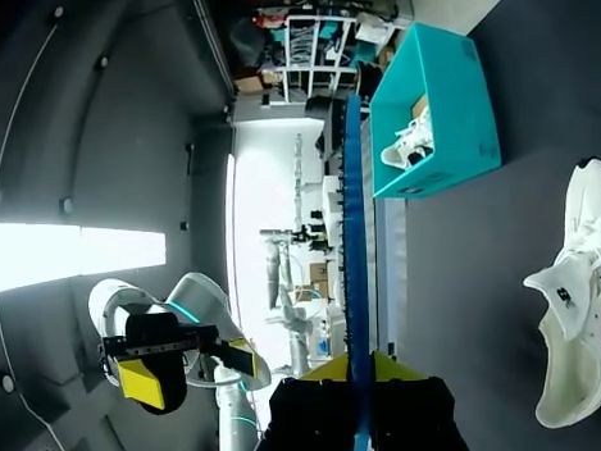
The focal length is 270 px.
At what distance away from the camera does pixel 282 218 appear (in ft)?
16.25

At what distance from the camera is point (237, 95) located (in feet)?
16.63

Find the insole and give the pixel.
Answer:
(356,232)

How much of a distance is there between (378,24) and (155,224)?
3.99m

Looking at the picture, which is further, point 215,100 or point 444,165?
point 215,100

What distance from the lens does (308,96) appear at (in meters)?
4.69

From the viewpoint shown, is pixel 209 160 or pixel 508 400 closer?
pixel 508 400

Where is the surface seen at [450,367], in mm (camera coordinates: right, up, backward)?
(349, -343, -509)

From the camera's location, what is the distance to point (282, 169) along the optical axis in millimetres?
4982

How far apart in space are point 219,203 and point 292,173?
4.884 ft

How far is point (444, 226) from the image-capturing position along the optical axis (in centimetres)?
57.6

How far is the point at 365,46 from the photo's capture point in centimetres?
307.4

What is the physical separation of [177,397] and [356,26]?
3.72 metres

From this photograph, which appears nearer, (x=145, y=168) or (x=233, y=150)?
(x=145, y=168)

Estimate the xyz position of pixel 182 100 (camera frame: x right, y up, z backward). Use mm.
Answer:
(-2234, 2241, -4179)

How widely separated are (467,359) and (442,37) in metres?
0.68

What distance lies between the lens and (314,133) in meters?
4.91

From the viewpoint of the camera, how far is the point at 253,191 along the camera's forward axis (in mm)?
5056
